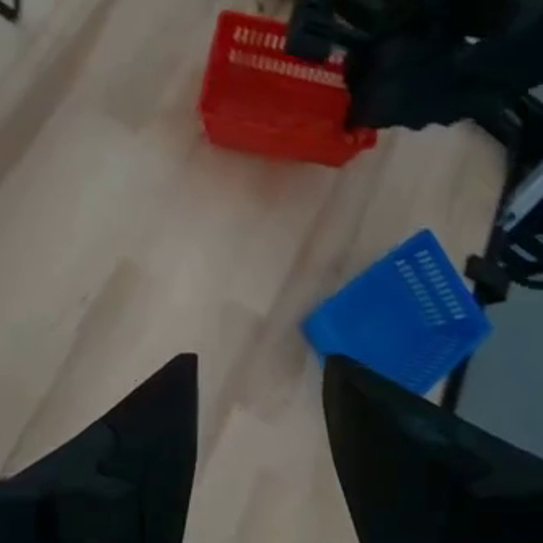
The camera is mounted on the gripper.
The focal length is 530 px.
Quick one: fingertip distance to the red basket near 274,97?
43.6 centimetres

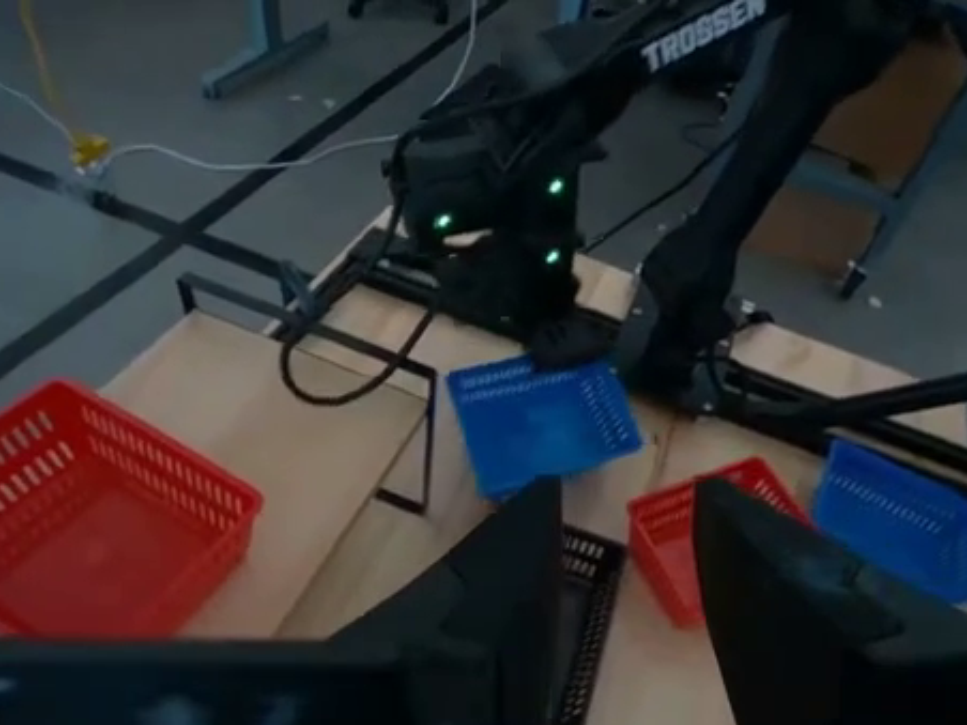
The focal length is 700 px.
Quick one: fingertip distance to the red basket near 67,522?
41.5 centimetres

